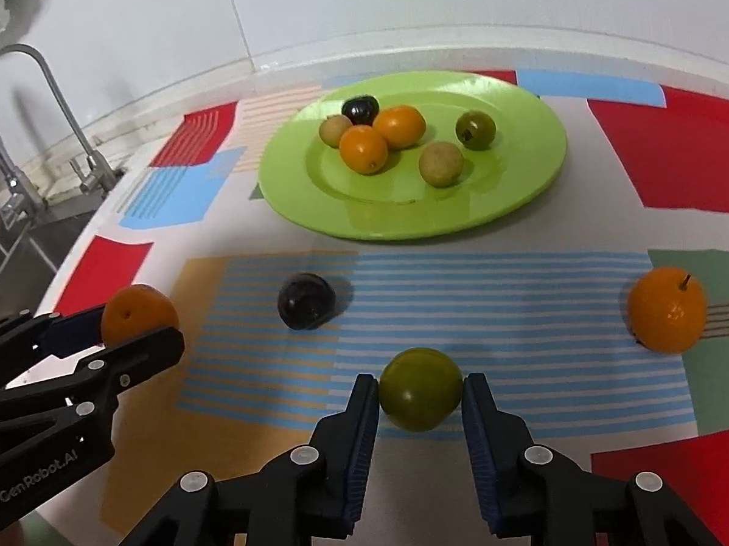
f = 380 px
> Please report the distance between the lens and the dark fruit at pixel column 308, row 300.
Options: 167 mm | 86 mm | 321 mm
167 mm
> How wide is the dark fruit at pixel column 308, row 300, so I know how far to open the claw?
28 mm.
